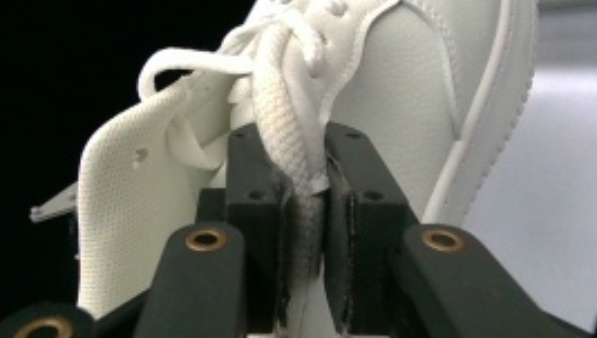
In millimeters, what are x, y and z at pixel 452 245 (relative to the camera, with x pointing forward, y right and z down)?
(74, 22, 11)

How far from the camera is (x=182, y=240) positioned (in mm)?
71

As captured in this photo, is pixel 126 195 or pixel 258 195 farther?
pixel 126 195

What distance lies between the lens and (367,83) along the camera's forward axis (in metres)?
0.14

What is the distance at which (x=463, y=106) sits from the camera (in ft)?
0.47

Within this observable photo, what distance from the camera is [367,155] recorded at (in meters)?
0.09

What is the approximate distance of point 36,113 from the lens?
1.08 m

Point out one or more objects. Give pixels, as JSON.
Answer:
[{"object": "lace", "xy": [285, 128]}]

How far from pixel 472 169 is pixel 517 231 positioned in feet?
0.43

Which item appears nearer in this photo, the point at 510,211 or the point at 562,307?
the point at 562,307

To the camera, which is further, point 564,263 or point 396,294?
point 564,263

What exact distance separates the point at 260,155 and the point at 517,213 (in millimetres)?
213

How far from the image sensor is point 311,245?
0.09 m

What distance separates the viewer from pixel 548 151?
270mm

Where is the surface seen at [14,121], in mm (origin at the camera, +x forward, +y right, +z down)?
(1055, -655, -107)

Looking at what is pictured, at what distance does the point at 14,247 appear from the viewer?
111.2 cm

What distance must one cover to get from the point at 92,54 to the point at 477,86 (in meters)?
1.15

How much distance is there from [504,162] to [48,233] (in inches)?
45.09
